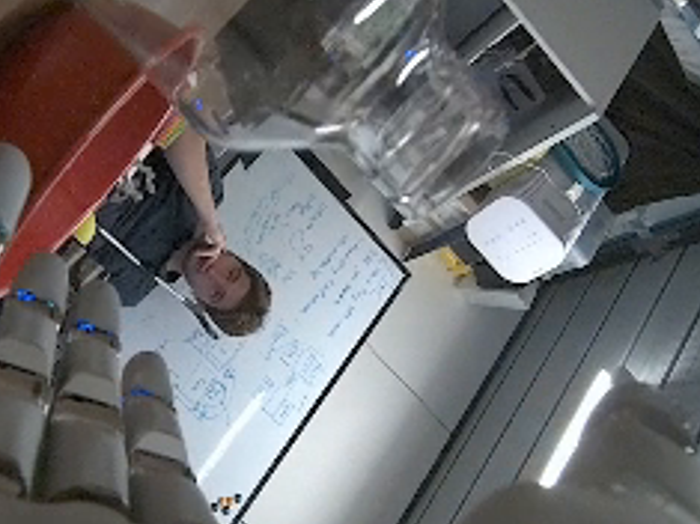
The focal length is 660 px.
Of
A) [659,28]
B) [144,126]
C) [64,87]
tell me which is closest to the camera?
[64,87]

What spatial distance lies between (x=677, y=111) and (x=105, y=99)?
2577mm

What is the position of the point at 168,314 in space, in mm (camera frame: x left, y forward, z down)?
(614, 2131, 160)

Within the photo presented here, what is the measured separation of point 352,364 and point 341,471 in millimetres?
402

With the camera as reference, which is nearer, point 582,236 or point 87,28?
point 87,28

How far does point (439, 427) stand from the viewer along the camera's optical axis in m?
2.861

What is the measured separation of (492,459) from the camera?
8.566 feet

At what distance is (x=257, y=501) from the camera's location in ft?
7.749

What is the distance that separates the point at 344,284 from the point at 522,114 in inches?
31.27

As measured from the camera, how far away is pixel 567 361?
9.175 ft

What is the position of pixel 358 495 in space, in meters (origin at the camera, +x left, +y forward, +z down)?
(-0.024, 2.596, 0.864)

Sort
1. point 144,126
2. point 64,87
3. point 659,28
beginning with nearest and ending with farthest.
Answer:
point 64,87 → point 144,126 → point 659,28

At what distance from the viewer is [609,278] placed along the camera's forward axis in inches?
120.28

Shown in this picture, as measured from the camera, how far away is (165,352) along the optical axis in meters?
2.099

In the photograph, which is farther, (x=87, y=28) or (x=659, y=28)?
(x=659, y=28)

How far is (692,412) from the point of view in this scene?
2187mm

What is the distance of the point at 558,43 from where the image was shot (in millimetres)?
2094

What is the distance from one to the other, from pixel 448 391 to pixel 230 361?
1.096m

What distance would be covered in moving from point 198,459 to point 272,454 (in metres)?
0.273

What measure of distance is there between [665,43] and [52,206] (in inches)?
94.70

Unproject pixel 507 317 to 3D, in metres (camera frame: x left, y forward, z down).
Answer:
(-0.676, 3.174, 0.248)

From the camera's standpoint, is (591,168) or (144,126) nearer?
(144,126)

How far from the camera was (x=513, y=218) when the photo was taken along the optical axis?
2.398 metres
